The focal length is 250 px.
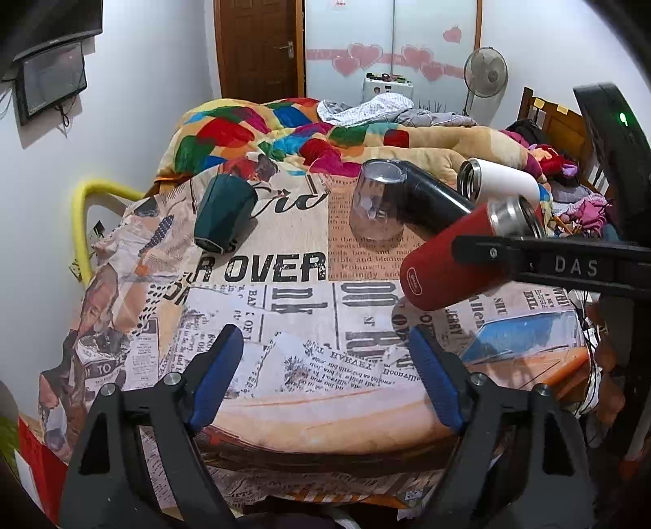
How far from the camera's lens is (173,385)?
0.217 ft

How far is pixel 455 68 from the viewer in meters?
1.479

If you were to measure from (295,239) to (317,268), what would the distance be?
0.193ft

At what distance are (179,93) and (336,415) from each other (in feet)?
7.793

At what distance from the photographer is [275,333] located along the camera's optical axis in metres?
0.235

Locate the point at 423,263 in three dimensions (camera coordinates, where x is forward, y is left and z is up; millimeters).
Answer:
(189, -78, -1)

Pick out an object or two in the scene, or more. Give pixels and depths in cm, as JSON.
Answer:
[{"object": "red flask", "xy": [437, 274], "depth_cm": 17.7}, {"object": "counter", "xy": [285, 407], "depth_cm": 18.8}]

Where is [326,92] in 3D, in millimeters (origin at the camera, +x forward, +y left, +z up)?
(1764, 0, 1431)

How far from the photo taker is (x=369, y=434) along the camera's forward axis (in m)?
0.171

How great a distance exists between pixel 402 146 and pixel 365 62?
59.94 inches

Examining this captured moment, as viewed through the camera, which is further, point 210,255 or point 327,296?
point 210,255

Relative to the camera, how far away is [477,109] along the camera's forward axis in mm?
1648

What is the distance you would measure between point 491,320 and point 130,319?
515 millimetres

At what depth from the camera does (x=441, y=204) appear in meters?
0.283

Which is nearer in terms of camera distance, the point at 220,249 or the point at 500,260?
the point at 500,260

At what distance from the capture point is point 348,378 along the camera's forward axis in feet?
0.671

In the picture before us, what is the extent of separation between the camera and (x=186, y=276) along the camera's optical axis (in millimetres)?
381

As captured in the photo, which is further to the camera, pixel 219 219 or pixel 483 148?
pixel 483 148
